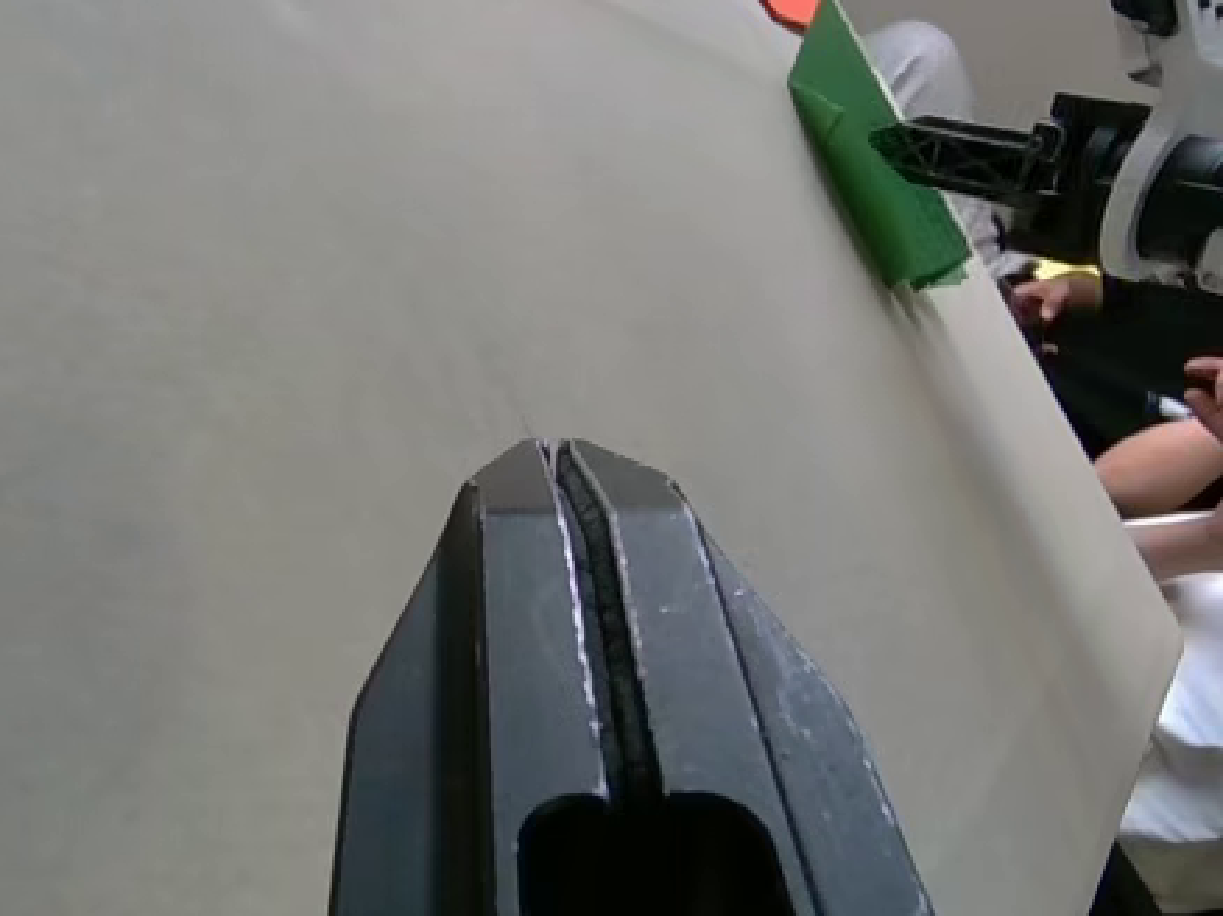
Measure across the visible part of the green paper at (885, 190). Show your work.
Real size ≈ 12.5 cm
Opposite edges: (804, 38), (936, 284)
Size in the image = √((936 − 804)² + (284 − 38)²) = 279 px
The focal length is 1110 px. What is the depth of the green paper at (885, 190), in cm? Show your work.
Distance from the camera = focal length × real size / size in the image = 1110 × 12.5 / 279 = 49.7 cm
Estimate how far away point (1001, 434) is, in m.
0.492
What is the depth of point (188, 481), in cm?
16.0
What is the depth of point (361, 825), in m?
0.061
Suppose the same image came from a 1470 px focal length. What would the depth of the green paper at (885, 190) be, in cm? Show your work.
Distance from the camera = focal length × real size / size in the image = 1470 × 12.5 / 279 = 65.9 cm
